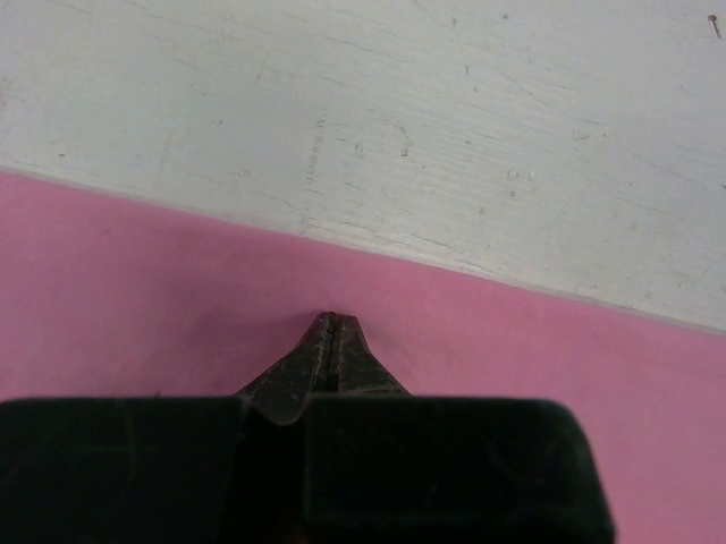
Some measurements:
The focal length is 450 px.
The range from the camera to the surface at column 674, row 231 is 17.3cm.
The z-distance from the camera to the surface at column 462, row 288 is 16.3cm.
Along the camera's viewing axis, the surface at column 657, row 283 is 17.2cm out.
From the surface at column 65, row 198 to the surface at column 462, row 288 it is 14.2cm.
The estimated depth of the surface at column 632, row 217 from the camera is 17.2cm.
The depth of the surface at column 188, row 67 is 15.6cm.
